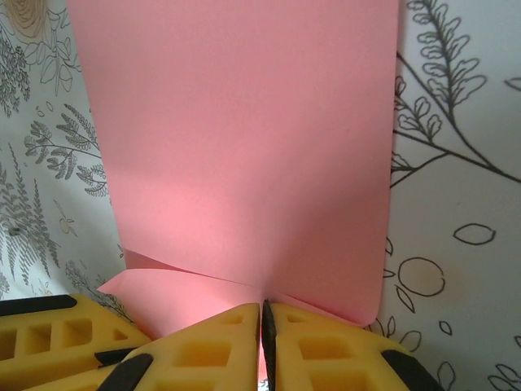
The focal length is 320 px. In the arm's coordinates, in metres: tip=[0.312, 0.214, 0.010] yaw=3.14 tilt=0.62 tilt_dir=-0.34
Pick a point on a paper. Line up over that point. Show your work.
Paper: pixel (243, 147)
Spot straight below the gripper: (268, 315)
Offset right in the image: about -0.006 m
Offset up in the image: about 0.050 m
Image right, in the arm's axes = (cos(yaw), sin(yaw)) = (cos(3.14), sin(3.14)) = (-1.000, 0.002)
Image up, in the arm's axes = (-sin(yaw), cos(yaw)) = (-0.002, -1.000)
Move = offset right * image right + offset up * image up = -0.006 * (-1.000, 0.002) + 0.050 * (-0.002, -1.000) = (0.006, -0.050) m
Goal = tip + move = (0.312, 0.214) + (0.006, -0.050) = (0.318, 0.164) m
Distance to move = sqrt(0.006^2 + (-0.050)^2) = 0.050 m
Lined up before the move (within 0.02 m)? 0.050 >= 0.02, so no
